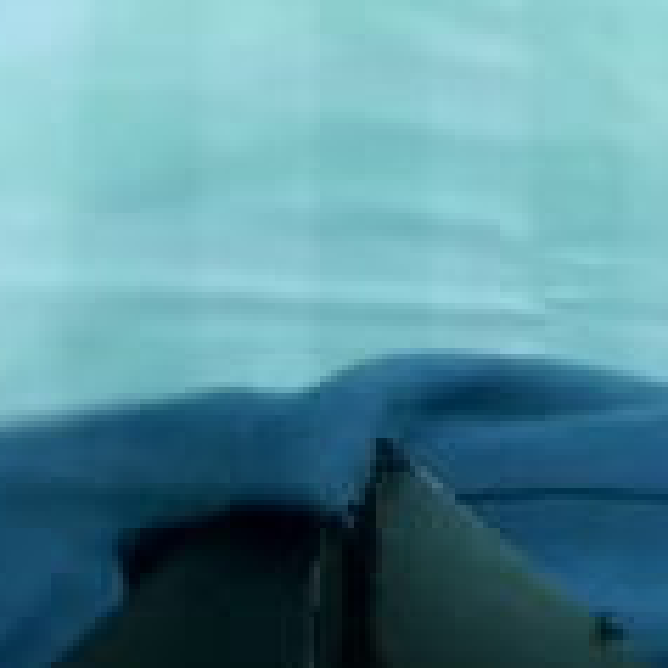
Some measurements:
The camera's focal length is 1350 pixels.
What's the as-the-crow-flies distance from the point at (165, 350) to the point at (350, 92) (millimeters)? 106 mm
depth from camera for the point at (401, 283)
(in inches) 17.1 in
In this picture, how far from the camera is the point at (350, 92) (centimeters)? 44.0 cm
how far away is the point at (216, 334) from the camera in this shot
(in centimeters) 41.4 cm
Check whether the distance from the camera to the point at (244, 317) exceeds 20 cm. Yes
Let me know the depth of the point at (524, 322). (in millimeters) 446 mm
